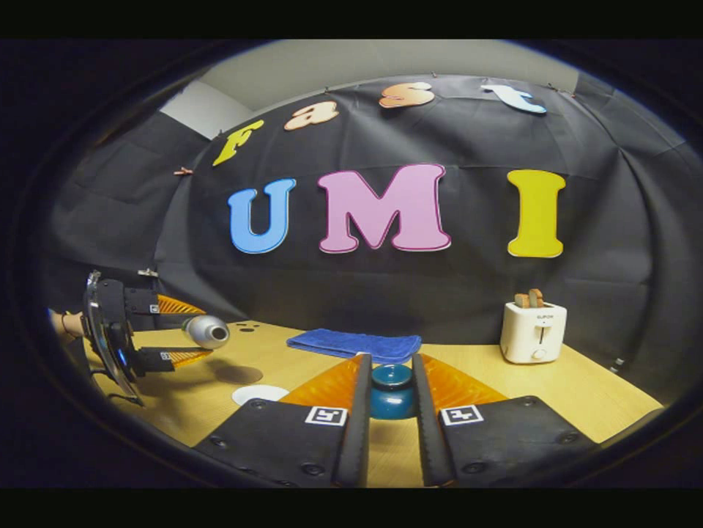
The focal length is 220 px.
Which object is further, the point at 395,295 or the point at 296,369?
the point at 395,295

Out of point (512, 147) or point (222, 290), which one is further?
point (222, 290)

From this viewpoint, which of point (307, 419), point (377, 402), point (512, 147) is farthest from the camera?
point (512, 147)

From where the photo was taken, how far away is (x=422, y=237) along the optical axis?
1.735 feet

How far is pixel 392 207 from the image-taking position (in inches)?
21.74

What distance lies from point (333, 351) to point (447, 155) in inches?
25.96

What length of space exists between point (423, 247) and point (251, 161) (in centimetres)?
80.3

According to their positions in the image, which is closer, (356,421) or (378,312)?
(356,421)

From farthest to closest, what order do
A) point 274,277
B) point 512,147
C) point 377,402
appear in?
point 274,277, point 512,147, point 377,402

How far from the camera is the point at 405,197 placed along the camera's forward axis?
53.5 cm

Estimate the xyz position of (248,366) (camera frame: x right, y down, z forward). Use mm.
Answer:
(-255, 257, 418)

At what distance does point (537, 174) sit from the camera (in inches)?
13.92

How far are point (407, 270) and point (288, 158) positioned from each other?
2.008ft

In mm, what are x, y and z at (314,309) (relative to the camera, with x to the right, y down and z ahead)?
(-122, 163, 693)

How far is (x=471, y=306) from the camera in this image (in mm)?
490

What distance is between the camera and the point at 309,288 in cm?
68.8

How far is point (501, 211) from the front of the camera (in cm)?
42.4

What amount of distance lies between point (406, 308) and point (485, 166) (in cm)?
48.2

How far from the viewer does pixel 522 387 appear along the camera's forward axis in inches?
8.86

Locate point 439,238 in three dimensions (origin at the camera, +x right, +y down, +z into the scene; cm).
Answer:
(21.0, -7.3, 51.0)

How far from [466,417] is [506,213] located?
533 mm

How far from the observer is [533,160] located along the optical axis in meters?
0.35

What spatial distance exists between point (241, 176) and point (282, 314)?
674 millimetres
